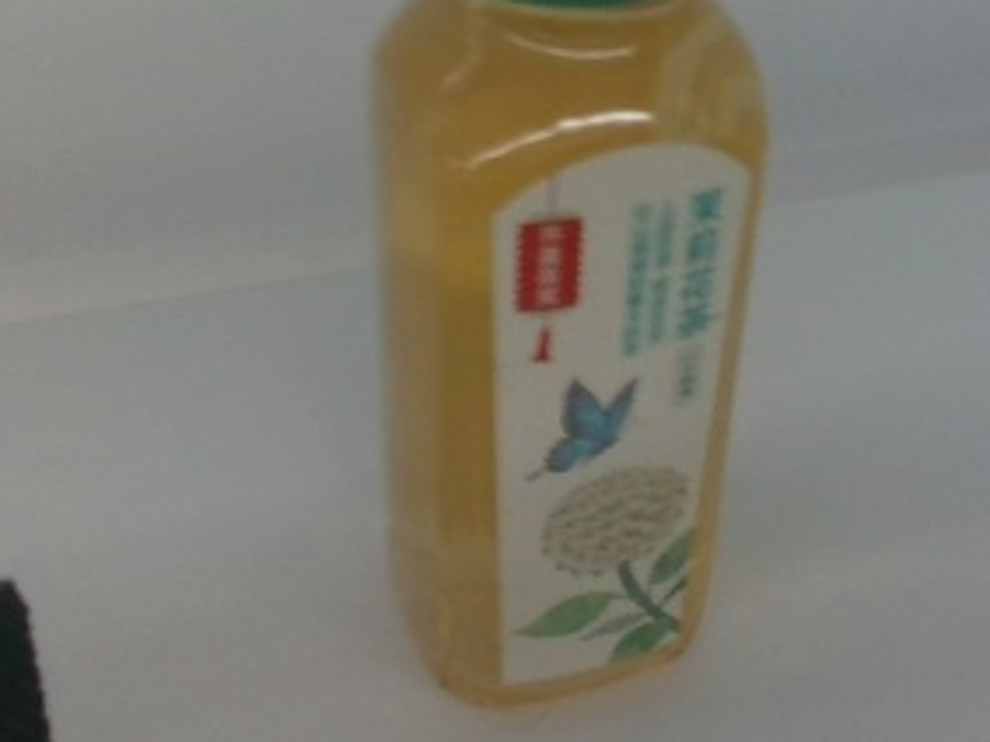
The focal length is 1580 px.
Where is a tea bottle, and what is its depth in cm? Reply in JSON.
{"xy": [568, 250], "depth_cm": 24.9}
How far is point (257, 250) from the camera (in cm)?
47.3
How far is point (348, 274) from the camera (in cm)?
44.1
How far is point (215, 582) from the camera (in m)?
0.343
